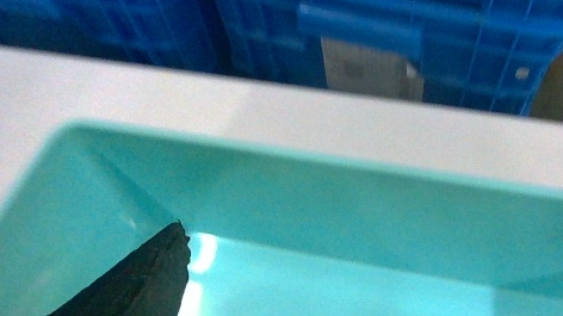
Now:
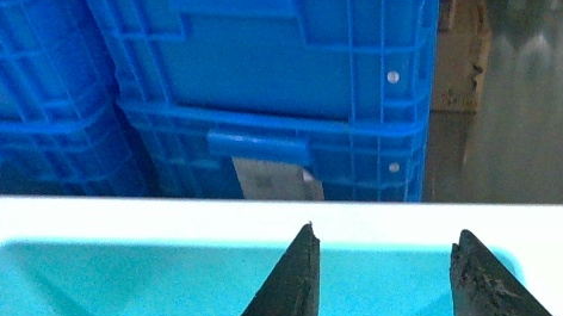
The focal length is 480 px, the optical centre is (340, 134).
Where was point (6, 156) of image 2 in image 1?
[64, 10]
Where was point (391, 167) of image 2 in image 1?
[519, 72]
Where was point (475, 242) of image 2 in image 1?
on the gripper
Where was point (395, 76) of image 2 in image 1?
out of view
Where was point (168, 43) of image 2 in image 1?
out of view
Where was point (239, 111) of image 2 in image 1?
out of view
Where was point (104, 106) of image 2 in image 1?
out of view
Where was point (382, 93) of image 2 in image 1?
out of view
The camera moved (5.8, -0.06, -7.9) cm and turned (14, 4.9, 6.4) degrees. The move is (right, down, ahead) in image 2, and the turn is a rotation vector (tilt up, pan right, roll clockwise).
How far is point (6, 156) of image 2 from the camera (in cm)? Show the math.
Same point in image 1: (64, 10)
Lens distortion: small
Without the rotation = (64, 10) rotated by (-14, -4.9, -6.4) degrees = (8, 161)
Disparity in y = 161 - 156 = 5 px, too small to triangulate
Depth by eye: about 48.9 cm
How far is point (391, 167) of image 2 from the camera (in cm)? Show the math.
Same point in image 1: (519, 72)
Lens distortion: small
Without the rotation = (519, 72) rotated by (-14, -4.9, -6.4) degrees = (471, 173)
Disparity in x = 471 - 391 = 80 px
Pixels from centre = 471 - 340 = 131 px
Depth = (focal length * move right - pixels from centre * move ahead) / disparity = (480 * 5.8 - 131 * (-7.9)) / 80 = (2784 - (-1034.9)) / 80 = 3818.9 / 80 = 47.7 cm
